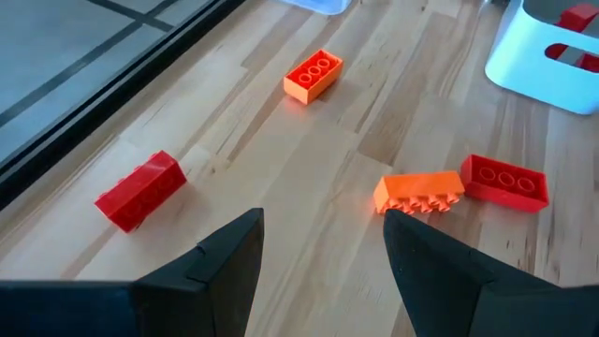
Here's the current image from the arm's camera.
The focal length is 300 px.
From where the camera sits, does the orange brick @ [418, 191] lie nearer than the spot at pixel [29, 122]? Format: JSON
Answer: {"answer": true}
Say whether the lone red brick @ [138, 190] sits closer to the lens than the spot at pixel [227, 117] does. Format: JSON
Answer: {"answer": true}
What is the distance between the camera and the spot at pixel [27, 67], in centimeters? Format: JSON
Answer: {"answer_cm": 152.9}
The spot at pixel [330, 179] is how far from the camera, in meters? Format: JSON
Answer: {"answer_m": 0.275}
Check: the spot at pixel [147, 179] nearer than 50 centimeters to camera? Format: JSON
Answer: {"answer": true}
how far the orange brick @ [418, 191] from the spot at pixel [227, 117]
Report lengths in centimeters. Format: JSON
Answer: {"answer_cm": 19.5}
